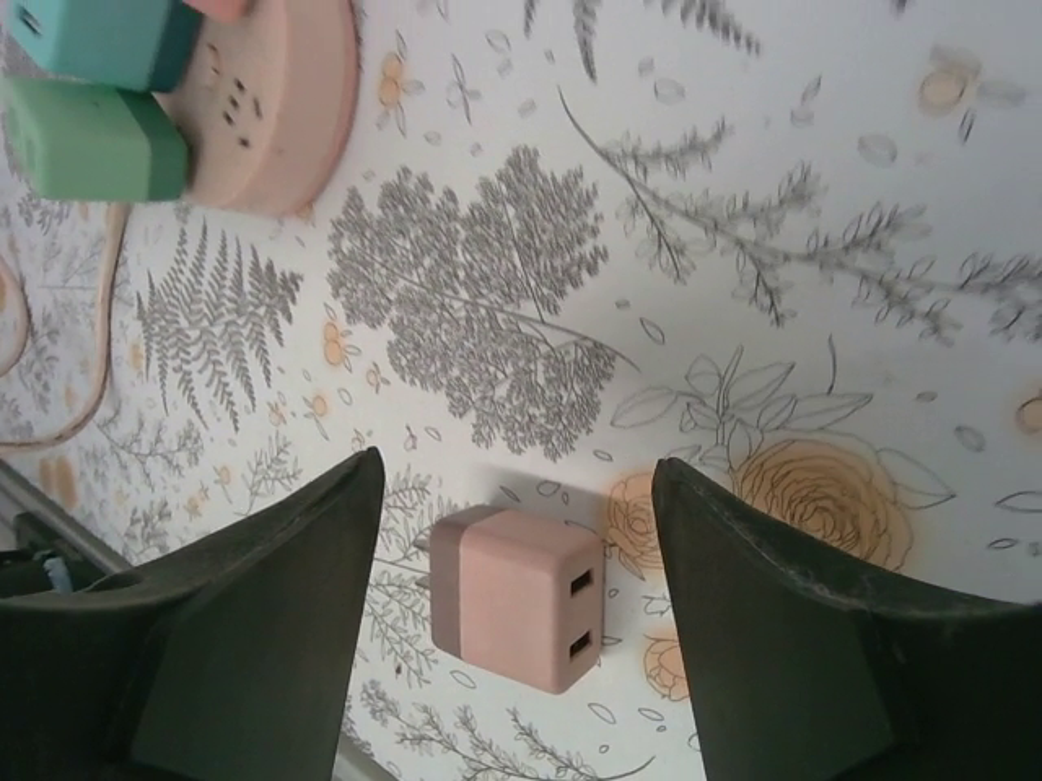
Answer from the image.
Q1. Measuring distance in pixels from the image's bottom edge, which of the pink plug at <515, 576> or the teal plug at <88, 142> is closer?
A1. The pink plug.

Q2. If the image's left-right axis were reversed, which side of the socket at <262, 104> would the teal plug at <88, 142> be on: left or right?
A2. Right.

Q3. Which object has less sideways clearance from the picture's right border, the teal plug at <88, 142> or the pink plug at <515, 576>?
A3. The pink plug.

Q4. If a scanner moves across this frame left to right, which of the pink plug at <515, 576> or the socket gets scanned earlier?
A4. The socket.

Q5. If the robot collected items in top-down order as shown in the photo, which of the socket or the pink plug at <515, 576> would be collected earlier?
A5. The socket.

